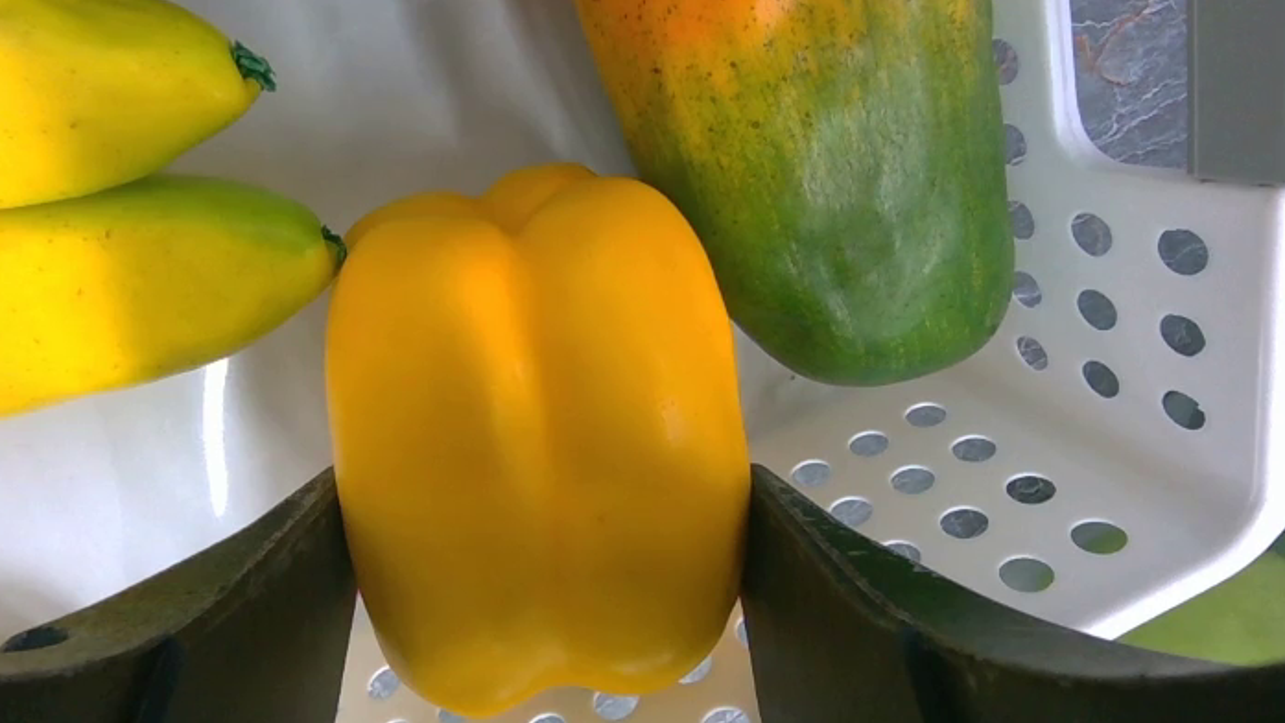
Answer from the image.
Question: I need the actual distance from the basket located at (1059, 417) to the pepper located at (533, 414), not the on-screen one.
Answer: Estimated: 4.4 in.

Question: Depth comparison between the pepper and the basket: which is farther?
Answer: I'd go with the basket.

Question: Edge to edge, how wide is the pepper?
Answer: 2.3 in, roughly.

